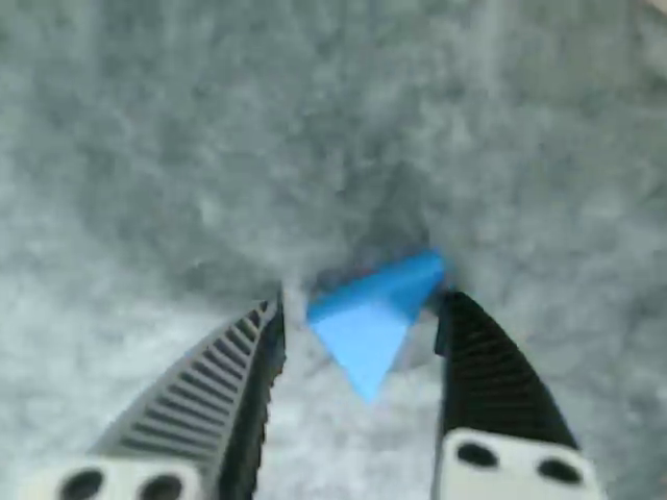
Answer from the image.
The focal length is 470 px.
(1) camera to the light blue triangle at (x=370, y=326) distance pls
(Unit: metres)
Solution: 0.119 m
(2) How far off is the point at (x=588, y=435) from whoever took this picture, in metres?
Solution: 0.160 m
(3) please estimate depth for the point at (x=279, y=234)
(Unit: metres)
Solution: 0.115 m
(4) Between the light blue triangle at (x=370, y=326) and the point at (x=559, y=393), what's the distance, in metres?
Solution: 0.073 m
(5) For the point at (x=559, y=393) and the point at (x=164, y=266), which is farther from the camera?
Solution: the point at (x=559, y=393)
